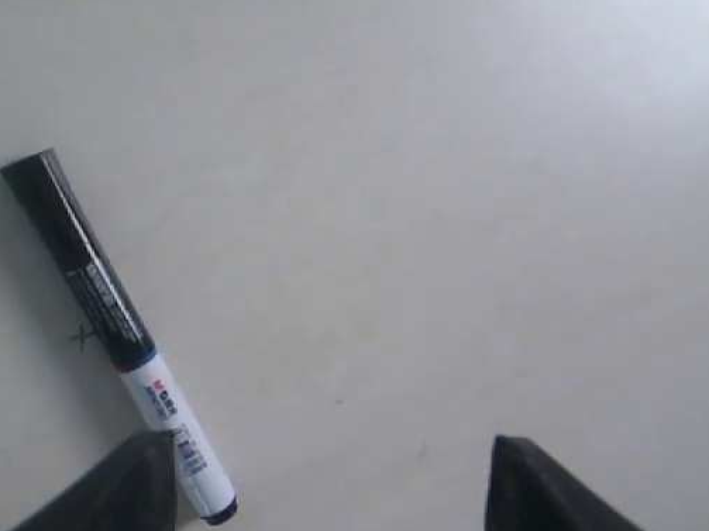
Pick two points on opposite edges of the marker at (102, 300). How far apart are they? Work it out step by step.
True size: about 14.5 cm
Opposite edges: (25, 158), (222, 523)
Apparent size = sqrt((222 - 25)^2 + (523 - 158)^2) = 415 px
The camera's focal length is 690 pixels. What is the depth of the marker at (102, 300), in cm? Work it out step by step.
Distance from the camera = focal length * true size / apparent size = 690 * 14.5 / 415 = 24.1 cm
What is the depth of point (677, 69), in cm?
35.1
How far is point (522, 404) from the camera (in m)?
0.33
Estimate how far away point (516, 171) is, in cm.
31.4
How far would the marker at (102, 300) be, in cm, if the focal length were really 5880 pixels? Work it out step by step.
Distance from the camera = focal length * true size / apparent size = 5880 * 14.5 / 415 = 205.4 cm
